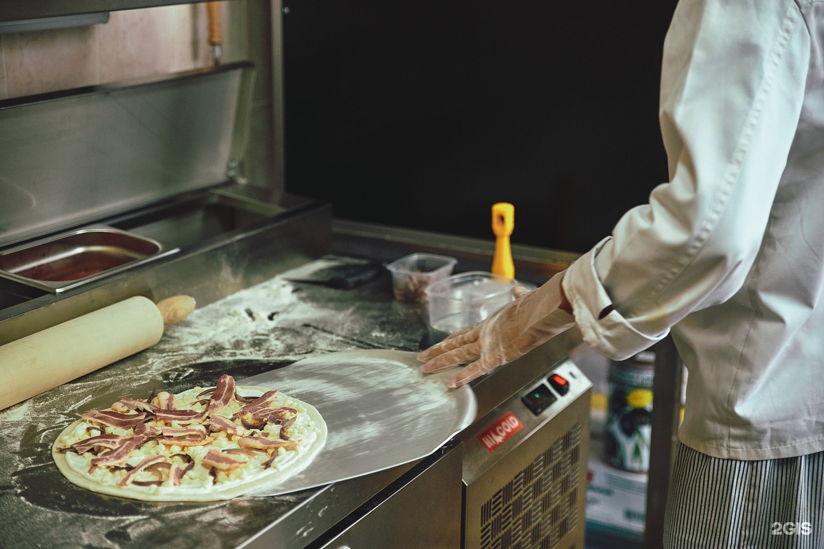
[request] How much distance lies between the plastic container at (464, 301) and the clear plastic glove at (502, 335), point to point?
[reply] 24 centimetres
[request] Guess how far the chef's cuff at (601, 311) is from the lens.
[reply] 135 centimetres
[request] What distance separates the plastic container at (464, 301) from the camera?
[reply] 173 centimetres
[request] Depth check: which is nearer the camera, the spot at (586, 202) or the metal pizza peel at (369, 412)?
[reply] The metal pizza peel at (369, 412)
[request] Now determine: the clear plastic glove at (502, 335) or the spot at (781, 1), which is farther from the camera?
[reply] The clear plastic glove at (502, 335)
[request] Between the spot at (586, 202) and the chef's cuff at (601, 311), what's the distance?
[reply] 71 centimetres
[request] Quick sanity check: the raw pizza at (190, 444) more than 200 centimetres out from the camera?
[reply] No
